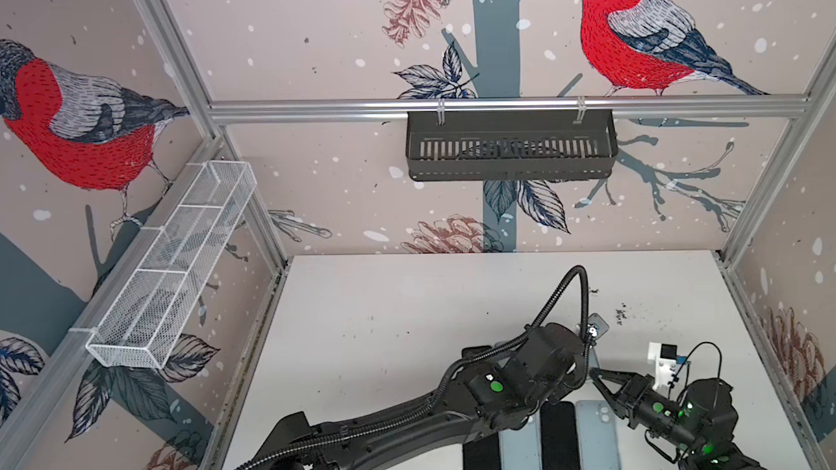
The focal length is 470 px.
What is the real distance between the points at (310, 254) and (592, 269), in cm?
75.2
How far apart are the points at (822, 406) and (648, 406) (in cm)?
47.7
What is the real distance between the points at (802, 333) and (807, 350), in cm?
3.6
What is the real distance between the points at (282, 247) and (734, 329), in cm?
116.0
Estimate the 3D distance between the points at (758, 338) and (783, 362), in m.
0.085
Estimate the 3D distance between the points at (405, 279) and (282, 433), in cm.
79.5
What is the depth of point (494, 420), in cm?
55.9
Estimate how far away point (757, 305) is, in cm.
117.7
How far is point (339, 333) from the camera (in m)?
1.100
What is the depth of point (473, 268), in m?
1.258
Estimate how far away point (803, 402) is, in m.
1.006
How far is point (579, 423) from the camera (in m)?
0.940
